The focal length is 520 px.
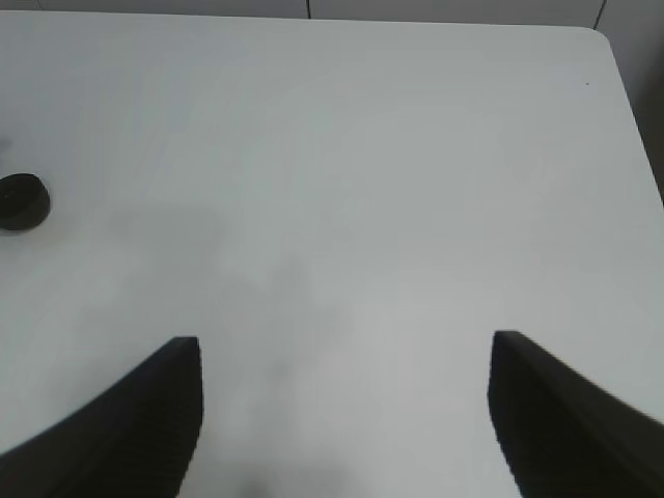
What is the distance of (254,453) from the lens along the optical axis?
0.329m

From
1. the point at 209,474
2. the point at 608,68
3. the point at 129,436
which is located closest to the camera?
the point at 129,436

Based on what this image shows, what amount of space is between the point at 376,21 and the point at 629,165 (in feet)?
1.067

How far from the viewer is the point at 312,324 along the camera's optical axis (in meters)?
0.381

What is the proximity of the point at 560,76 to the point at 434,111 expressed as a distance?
15.2cm

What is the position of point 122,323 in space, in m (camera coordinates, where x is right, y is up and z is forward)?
(-0.151, -0.066, 0.377)

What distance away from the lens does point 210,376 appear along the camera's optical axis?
35.6cm

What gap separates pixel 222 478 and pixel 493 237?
272mm

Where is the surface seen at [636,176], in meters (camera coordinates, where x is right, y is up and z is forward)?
(0.275, 0.049, 0.473)

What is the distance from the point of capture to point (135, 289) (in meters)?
0.393

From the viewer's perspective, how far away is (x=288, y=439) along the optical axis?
0.334 metres

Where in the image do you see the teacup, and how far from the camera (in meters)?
(22,201), 0.418 meters

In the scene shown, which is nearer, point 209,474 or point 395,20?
point 209,474

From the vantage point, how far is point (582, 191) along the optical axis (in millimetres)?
462

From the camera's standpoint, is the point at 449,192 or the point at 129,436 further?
the point at 449,192

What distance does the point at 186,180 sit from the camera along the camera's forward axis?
1.495 ft

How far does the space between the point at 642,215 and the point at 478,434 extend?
0.817ft

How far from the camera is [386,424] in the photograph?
13.44 inches
